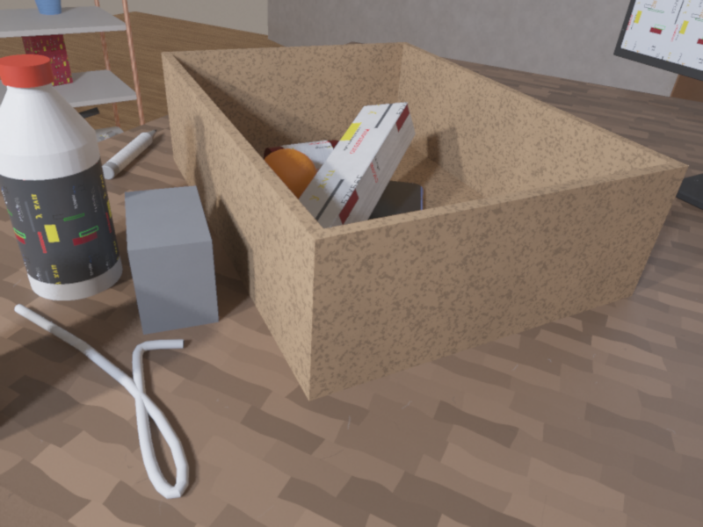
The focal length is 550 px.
<question>ok so the surface at (583, 371) and the box seen at (359, 166), which one is further away from the camera in this shot
Format: JSON</question>
<answer>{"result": "box seen at (359, 166)"}</answer>
<question>in the picture how much farther away the block seen at (170, 258) is than the surface at (80, 478)
(Unit: cm) Format: JSON</question>
<answer>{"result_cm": 7.1}</answer>
<question>Tell me how far into the scene the bottle seen at (54, 185) sits, measured from the camera. (Unit: cm) Format: JSON</question>
<answer>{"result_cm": 36.7}</answer>
